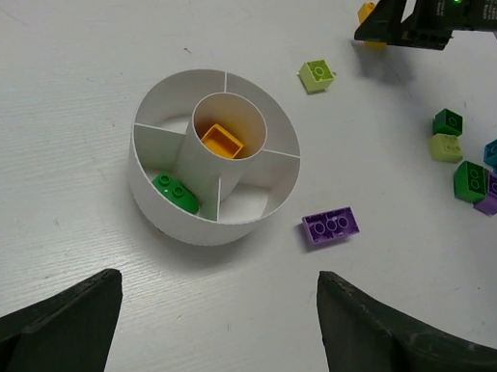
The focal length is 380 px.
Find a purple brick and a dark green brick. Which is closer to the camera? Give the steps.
Purple brick: at (331, 225), depth ≈ 42.5 cm
Dark green brick: at (471, 190), depth ≈ 50.1 cm
Comparison: 42.5 < 50.1
Closer: purple brick
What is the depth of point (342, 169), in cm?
47.3
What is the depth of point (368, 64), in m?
0.55
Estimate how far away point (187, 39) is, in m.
0.46
